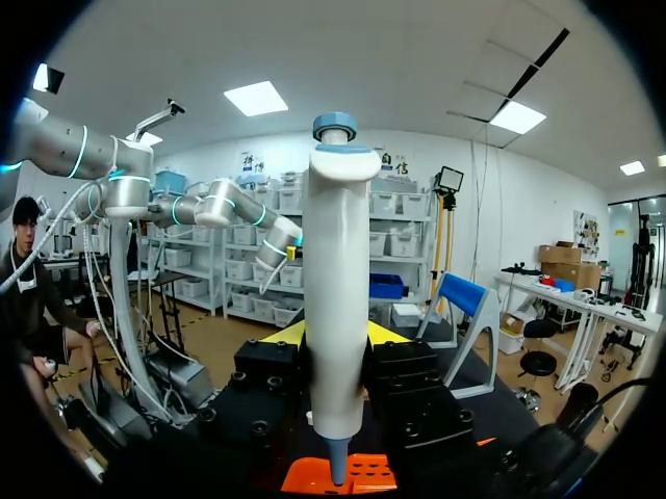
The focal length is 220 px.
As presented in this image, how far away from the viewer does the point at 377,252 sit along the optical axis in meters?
2.119

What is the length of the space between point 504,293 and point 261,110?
4.021 meters

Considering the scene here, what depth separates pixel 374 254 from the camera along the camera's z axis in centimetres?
212.6

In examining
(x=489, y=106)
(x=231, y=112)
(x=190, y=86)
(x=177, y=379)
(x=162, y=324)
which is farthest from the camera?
(x=231, y=112)

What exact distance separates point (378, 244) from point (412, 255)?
368mm

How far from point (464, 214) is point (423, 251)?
0.814 m

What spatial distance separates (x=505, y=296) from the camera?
7.777 feet

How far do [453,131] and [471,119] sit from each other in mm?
424

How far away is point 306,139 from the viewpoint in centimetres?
282.3

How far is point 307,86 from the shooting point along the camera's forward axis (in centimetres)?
183.1

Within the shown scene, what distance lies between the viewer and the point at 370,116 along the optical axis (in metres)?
2.391

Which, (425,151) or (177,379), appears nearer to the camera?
(177,379)

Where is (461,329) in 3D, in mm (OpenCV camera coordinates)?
(1643, 1138, 2417)

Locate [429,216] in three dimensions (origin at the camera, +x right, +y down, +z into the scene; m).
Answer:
(0.937, -0.272, 2.100)

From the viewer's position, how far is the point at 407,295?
2.198 m

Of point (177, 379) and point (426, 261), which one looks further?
point (426, 261)

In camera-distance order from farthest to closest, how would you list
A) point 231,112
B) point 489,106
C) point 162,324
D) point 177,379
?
1. point 231,112
2. point 162,324
3. point 489,106
4. point 177,379

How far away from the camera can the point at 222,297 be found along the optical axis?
2653 mm

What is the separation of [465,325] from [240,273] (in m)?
2.935

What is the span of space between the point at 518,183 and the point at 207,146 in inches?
201.71

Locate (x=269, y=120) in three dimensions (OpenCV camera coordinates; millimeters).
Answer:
(-924, -1661, 2522)

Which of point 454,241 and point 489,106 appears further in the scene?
point 454,241

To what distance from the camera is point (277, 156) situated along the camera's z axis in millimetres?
2880
